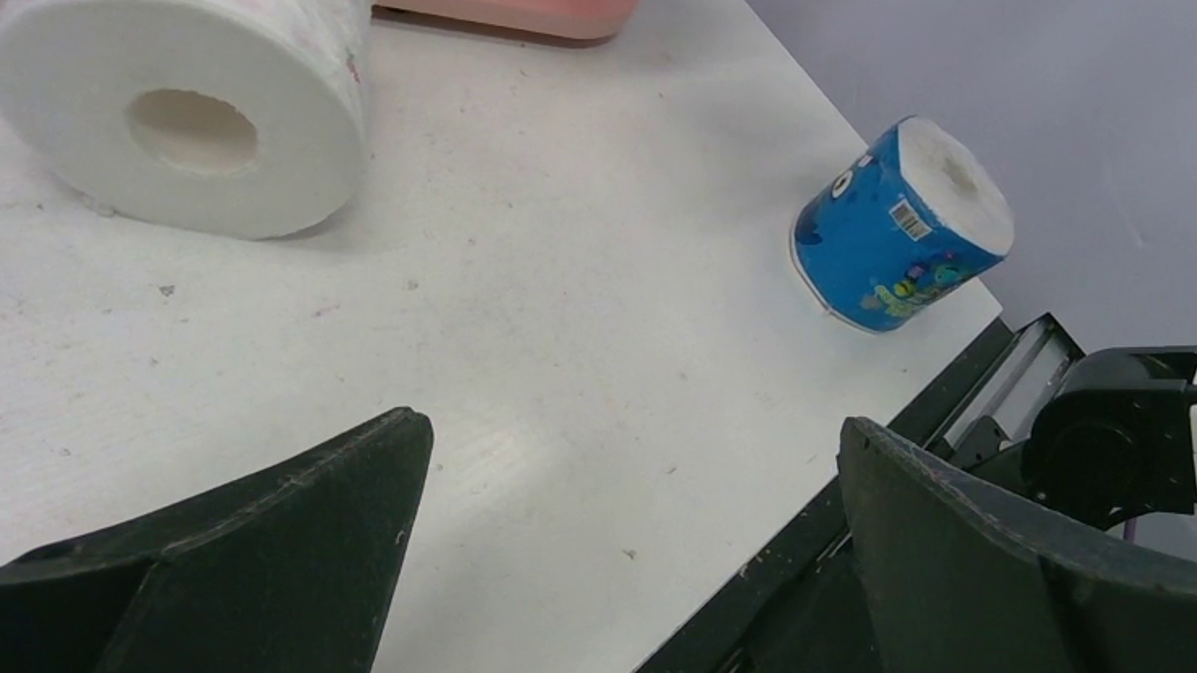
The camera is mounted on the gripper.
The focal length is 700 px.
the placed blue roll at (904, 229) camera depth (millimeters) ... 419
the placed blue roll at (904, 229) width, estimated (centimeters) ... 14
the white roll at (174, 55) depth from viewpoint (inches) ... 9
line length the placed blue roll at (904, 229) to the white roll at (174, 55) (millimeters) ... 362
